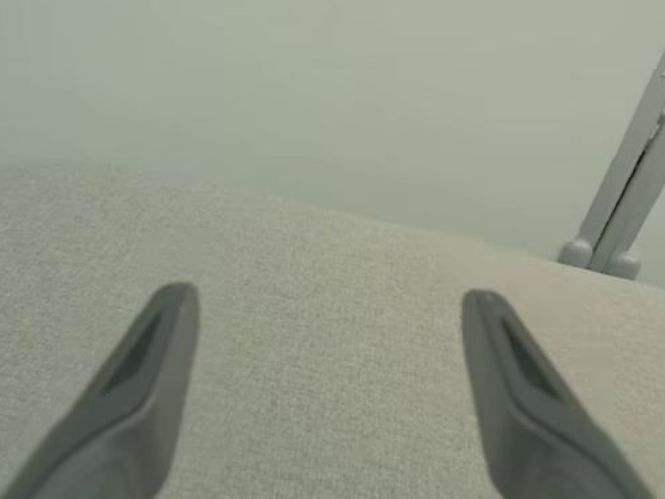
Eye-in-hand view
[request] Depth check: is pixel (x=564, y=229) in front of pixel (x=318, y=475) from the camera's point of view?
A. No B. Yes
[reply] A. No
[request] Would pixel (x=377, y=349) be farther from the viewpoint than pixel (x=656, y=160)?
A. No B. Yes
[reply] A. No
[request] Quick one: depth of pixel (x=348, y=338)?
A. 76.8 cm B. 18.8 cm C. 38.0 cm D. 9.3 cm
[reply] C. 38.0 cm
